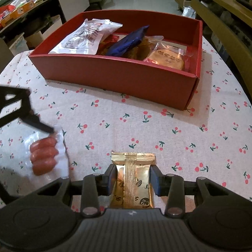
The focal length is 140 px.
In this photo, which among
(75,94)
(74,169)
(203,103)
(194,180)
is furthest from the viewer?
(75,94)

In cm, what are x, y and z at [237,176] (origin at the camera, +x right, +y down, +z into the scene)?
(15.0, 6.5, 14.4)

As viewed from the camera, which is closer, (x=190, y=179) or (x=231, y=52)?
(x=190, y=179)

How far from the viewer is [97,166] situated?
17.4cm

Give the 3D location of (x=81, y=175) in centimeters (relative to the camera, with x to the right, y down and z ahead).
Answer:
(-5.6, 6.1, 17.0)

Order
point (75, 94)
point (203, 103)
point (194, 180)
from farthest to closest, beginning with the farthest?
1. point (75, 94)
2. point (203, 103)
3. point (194, 180)

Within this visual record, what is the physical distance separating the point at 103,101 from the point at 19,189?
7.71 inches

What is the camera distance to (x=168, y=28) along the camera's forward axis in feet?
0.810

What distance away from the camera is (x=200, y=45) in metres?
0.158

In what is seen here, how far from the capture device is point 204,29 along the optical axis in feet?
1.762

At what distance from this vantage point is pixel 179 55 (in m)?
0.186

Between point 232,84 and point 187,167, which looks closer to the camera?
point 187,167

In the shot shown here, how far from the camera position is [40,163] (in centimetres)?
17.1

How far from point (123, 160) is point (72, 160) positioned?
0.254 ft

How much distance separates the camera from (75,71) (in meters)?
0.207

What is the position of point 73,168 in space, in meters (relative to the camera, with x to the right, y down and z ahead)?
(-0.069, 0.055, 0.175)

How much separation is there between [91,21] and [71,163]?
239 millimetres

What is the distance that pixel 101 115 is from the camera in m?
0.205

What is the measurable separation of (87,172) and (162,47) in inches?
8.11

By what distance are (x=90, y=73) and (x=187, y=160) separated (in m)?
0.178

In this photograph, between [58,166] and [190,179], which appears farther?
[58,166]

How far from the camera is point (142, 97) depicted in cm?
20.5

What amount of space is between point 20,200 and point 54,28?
3.311 feet
